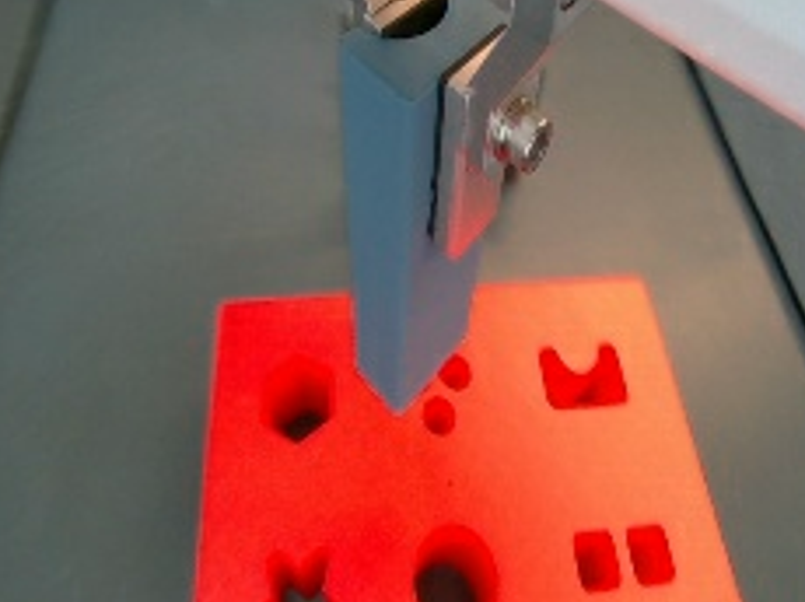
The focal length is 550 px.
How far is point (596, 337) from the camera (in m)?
0.283
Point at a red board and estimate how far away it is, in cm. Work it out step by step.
Location: (551, 467)
Edges: (204, 512), (712, 512)
Span in pixels = 712 − 204 = 508 px
Real span ≈ 22.5 cm
Distance = focal length × real span ÷ span in pixels = 550 × 22.5 ÷ 508 = 24.4 cm
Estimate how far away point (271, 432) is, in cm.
25.1
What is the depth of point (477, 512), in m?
0.240
